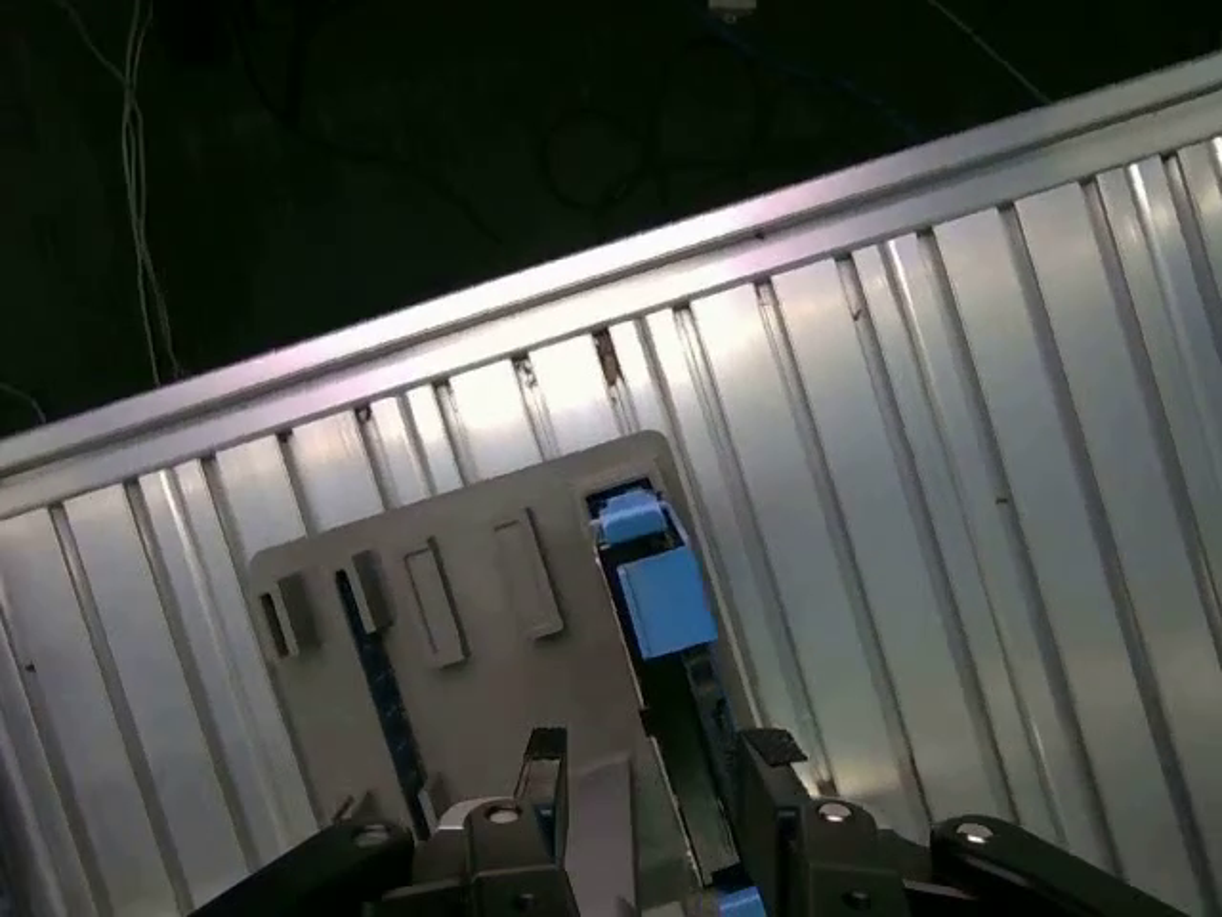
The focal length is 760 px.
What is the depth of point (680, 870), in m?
0.358
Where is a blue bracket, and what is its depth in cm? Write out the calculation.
Pixel: (663, 581)
Opposite edges: (626, 491), (684, 648)
Apparent size = √((684 - 626)² + (648 - 491)²) = 167 px
Actual size ≈ 4.5 cm
Depth = focal length × actual size / apparent size = 760 × 4.5 / 167 = 20.5 cm
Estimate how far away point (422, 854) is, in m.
0.112
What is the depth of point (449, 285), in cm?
119.2
